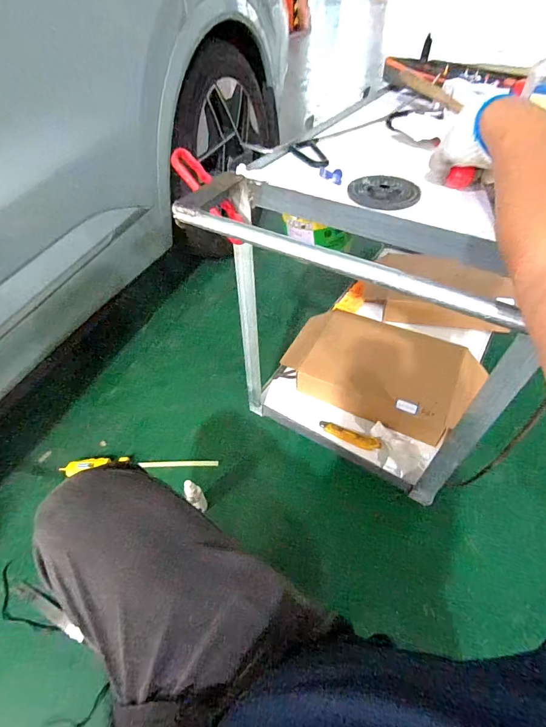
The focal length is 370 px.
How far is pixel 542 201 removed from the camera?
26.6 centimetres

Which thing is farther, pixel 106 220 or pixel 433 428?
pixel 106 220

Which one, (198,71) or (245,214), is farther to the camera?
(198,71)

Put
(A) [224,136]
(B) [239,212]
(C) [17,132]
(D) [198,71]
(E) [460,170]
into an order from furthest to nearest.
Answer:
(A) [224,136] > (D) [198,71] > (C) [17,132] > (B) [239,212] > (E) [460,170]

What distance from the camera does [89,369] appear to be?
3.755ft

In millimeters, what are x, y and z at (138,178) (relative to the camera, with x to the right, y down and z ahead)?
(-369, -509, 1017)

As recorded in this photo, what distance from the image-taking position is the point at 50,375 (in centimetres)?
100.4

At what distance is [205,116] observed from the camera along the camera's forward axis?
1.264 meters

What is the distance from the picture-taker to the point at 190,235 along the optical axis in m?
1.351

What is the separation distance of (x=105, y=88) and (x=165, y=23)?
0.277 meters

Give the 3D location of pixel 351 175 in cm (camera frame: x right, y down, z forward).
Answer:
(11.7, -28.2, 55.4)

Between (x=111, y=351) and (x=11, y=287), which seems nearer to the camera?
(x=11, y=287)

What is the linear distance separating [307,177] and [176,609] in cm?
58.8

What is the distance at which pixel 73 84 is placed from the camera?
0.793 metres

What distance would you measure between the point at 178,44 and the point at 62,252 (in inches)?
26.58

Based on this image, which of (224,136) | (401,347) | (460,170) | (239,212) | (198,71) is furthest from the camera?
(224,136)

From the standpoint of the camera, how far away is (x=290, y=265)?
133.0 cm

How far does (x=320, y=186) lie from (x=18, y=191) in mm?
642

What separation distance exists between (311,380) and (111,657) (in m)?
0.650

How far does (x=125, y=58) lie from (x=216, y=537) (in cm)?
106.1

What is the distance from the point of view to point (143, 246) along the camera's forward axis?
1.155 metres

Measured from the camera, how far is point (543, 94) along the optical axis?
1.767 feet

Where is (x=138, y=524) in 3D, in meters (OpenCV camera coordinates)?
(-0.164, 0.198, 0.452)
